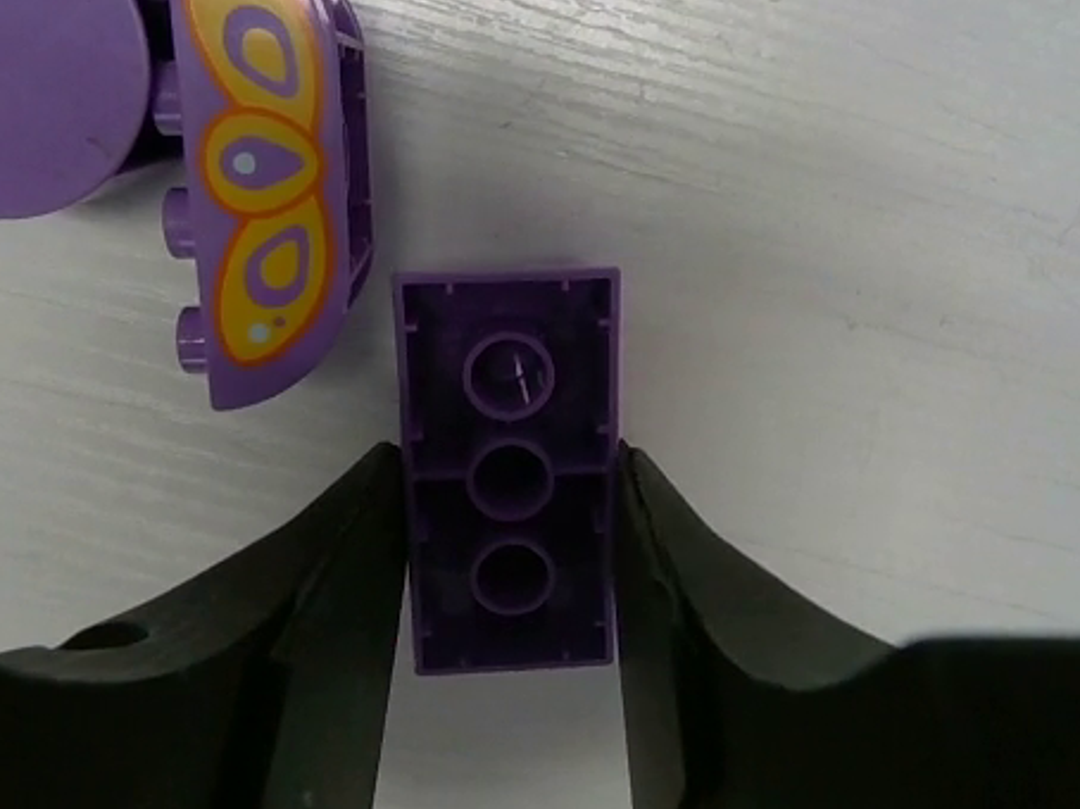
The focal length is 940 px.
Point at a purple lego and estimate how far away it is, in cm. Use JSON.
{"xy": [507, 353], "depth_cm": 13.4}
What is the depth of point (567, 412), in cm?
13.7
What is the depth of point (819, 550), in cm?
17.2
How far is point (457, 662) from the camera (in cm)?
14.4
